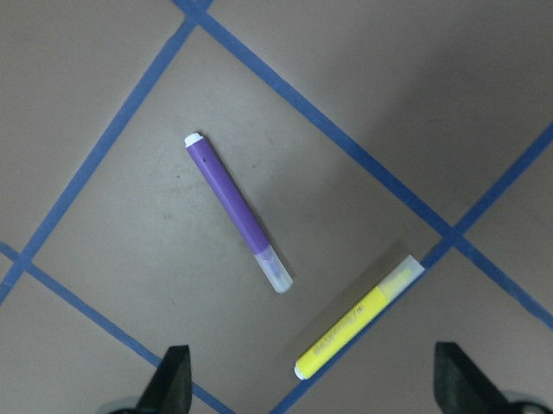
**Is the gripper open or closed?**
Open

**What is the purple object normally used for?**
Writing or drawing

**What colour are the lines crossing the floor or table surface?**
Blue

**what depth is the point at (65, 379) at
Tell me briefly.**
Roughly 348mm.

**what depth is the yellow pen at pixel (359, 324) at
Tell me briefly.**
About 312mm.

